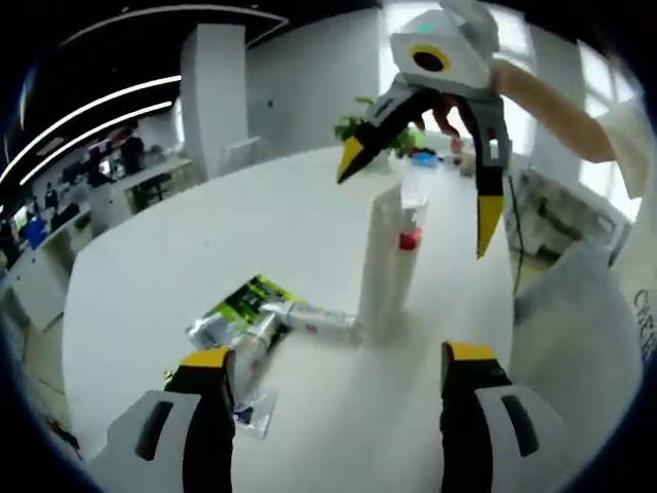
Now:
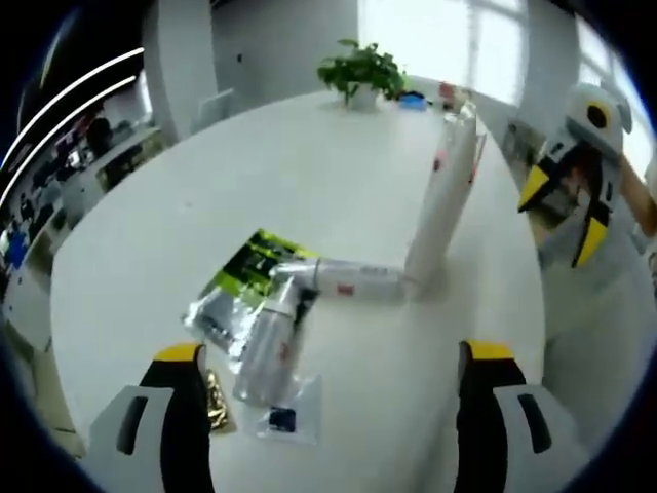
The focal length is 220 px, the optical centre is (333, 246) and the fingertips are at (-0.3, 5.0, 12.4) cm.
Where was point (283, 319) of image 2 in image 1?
[260, 343]
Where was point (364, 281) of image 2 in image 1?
[325, 324]
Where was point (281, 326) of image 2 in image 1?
[257, 347]
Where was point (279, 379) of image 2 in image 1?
[248, 383]
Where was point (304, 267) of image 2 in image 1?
[281, 307]
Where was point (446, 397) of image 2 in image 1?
[385, 422]
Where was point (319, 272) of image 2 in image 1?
[292, 312]
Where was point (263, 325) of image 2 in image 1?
[244, 343]
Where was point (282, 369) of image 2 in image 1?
[251, 377]
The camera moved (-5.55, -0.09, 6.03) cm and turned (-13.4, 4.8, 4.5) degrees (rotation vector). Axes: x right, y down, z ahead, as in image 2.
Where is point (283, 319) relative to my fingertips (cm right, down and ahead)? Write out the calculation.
Same point in image 1: (260, 343)
Lens distortion: too large to triangulate
Depth by eye ~ 17.5 cm
Right of the camera ~ -4.2 cm
Down from the camera ~ 6.2 cm
Offset = (right, down, depth) - fingertips = (-4.2, 6.2, 17.5) - (-0.3, 5.0, 12.4) = (-3.9, 1.2, 5.1) cm
Is that point where the fingertips would close? no
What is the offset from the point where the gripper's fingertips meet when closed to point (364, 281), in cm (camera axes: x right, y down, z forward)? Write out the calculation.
Same point in image 1: (325, 324)
Lens distortion: small
Corrected for the turn = (325, 324) rotated by (13.4, -4.8, -4.5) degrees = (311, 271)
Shift in x = 311 - 364 = -53 px
Pixels from centre = 311 - 333 = -22 px
Depth = (focal length * move right - pixels from centre * move ahead) / shift = (220 * (-5.55) - (-22) * 6.03) / (-53) = (-1221 - (-132.66)) / (-53) = -1088.34 / (-53) = 20.5 cm
Right of the camera = (x - centre x) * depth / focal length = (364 - 333) * 20.5 / 220 = 2.9 cm
Down from the camera = (y - centre y) * depth / focal length = (281 - 246) * 20.5 / 220 = 3.3 cm
Offset = (right, down, depth) - fingertips = (2.9, 3.3, 20.5) - (-0.3, 5.0, 12.4) = (3.2, -1.7, 8.1) cm
Is that point where the fingertips would close? no
